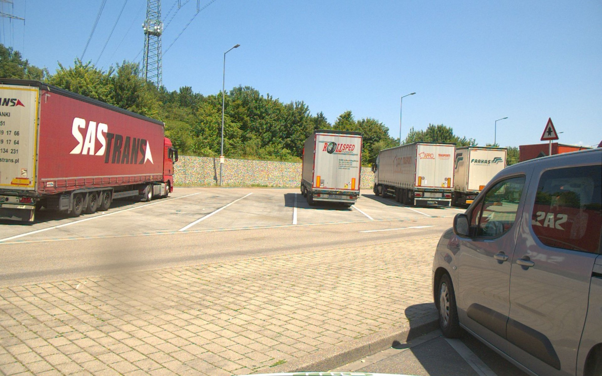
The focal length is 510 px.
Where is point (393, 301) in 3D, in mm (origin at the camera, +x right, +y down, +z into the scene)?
(1107, 1398, 6385)

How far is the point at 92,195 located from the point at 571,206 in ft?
59.7

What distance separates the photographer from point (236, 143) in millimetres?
52850

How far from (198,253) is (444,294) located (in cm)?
617

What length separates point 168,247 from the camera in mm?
11467

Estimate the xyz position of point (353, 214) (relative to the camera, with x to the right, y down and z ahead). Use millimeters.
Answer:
(2282, 1370, 24277)

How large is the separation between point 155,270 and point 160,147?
20.7 meters

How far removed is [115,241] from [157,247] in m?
1.82

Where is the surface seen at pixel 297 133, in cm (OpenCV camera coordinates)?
(-106, -596, 6076)

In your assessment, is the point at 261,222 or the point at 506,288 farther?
the point at 261,222

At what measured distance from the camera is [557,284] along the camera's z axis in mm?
3217

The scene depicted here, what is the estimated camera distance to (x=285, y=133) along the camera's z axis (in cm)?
5894

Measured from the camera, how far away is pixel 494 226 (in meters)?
4.52

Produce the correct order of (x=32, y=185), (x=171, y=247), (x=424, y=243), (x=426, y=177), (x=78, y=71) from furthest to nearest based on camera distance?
(x=78, y=71) > (x=426, y=177) > (x=32, y=185) > (x=424, y=243) > (x=171, y=247)

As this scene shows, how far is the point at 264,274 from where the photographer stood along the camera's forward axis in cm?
766

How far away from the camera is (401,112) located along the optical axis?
6927 cm

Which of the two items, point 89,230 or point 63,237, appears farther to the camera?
point 89,230

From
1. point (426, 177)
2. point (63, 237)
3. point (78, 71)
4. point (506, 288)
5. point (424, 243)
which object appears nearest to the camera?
point (506, 288)

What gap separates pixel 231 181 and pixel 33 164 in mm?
35133

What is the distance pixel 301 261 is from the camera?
8.96m

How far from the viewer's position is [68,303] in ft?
18.7

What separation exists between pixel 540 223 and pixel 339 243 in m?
9.31
